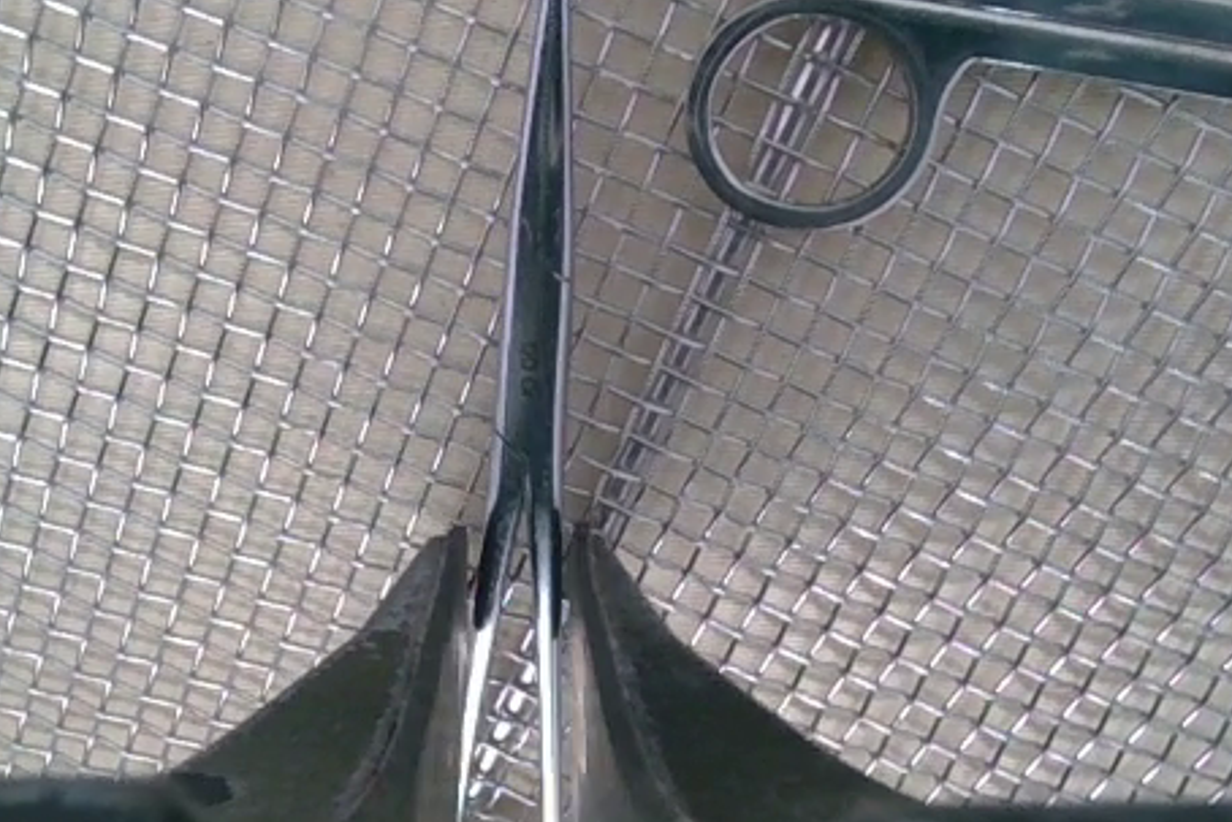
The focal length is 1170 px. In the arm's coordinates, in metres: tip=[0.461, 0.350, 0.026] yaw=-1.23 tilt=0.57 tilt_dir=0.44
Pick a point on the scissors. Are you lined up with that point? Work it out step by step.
Scissors: pixel (953, 6)
Going straight down, the gripper lands at: (517, 551)
Error right in the image ≈ 0.048 m
Error up in the image ≈ 0.067 m
Image right, in the arm's axes = (cos(yaw), sin(yaw)) = (cos(-1.23), sin(-1.23)) = (0.334, -0.942)
Image up, in the arm's axes = (-sin(yaw), cos(yaw)) = (0.942, 0.334)
Move = error right × image right + error up × image up = 0.048 × (0.334, -0.942) + 0.067 × (0.942, 0.334) = (0.079, -0.023) m
New position = tip + move = (0.461, 0.350) + (0.079, -0.023) = (0.540, 0.327) m
Length of the move = √(0.079² + (-0.023)²) = 0.082 m
Lined up (within 0.02 m)? 0.082 ≥ 0.02, so no
